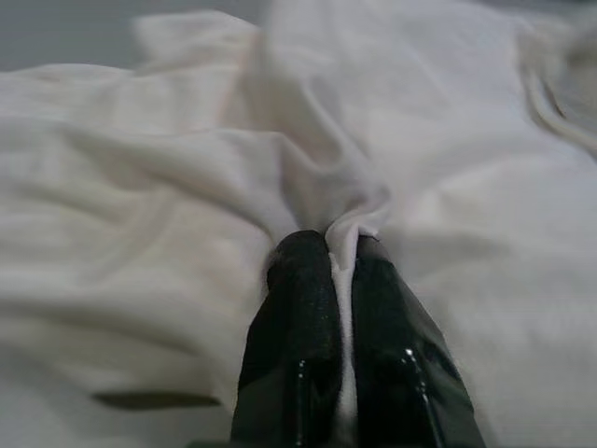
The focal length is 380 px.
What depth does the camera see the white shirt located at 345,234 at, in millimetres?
The white shirt located at 345,234 is at a depth of 81 mm.

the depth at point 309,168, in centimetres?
Point 309,168 appears at a camera distance of 9.8 cm.

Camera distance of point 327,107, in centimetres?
Relative to the camera, point 327,107 sits at a depth of 11.1 cm.

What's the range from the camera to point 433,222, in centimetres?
Seen from the camera, point 433,222 lies at a depth of 10.2 cm.

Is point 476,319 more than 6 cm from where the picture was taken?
yep

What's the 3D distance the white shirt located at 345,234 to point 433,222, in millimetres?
The direct distance between the white shirt located at 345,234 and point 433,222 works out to 33 mm.

